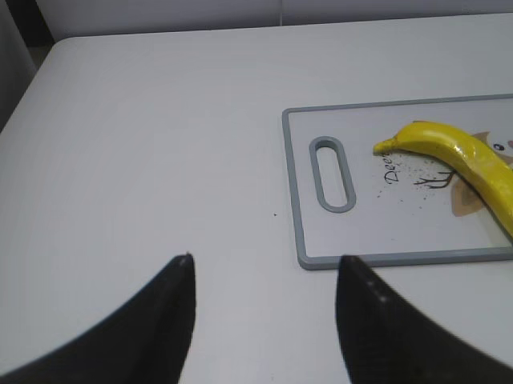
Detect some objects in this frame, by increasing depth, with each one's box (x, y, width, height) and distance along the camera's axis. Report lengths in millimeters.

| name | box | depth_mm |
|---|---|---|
| white cutting board | [284, 98, 229, 161] | 400 |
| yellow banana | [374, 121, 139, 116] | 401 |

